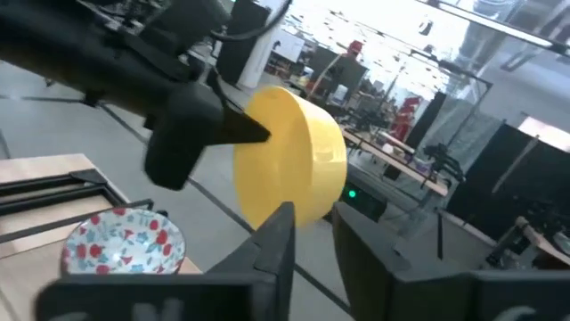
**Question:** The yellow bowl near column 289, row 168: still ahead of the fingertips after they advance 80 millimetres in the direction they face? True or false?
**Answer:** True.

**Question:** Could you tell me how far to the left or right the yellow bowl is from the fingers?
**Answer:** Lining my fingers up with the yellow bowl takes a sideways move of 8 millimetres left.

